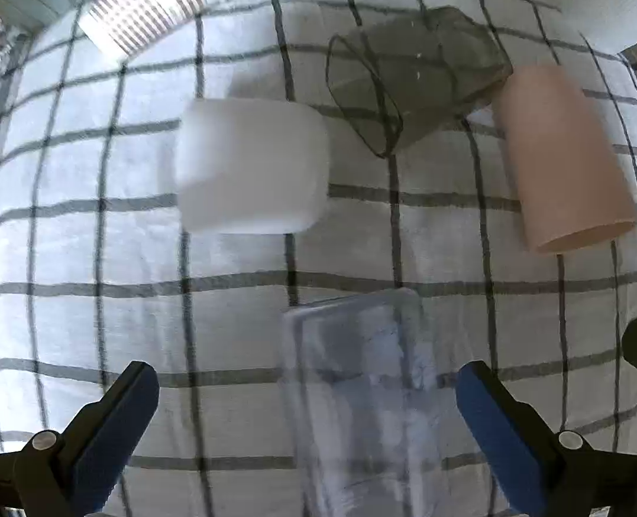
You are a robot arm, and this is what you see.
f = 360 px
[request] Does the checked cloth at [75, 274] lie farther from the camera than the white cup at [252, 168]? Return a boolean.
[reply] true
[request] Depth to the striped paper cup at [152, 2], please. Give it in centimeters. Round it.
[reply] 18 centimeters from the camera.
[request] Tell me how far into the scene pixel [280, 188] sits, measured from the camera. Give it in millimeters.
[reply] Roughly 151 millimeters from the viewpoint.
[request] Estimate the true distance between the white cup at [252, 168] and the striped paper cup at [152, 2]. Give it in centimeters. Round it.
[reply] That's roughly 16 centimeters.
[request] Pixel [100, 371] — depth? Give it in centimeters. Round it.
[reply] The camera is 19 centimeters from pixel [100, 371].
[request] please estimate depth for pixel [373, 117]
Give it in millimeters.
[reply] Approximately 212 millimeters.
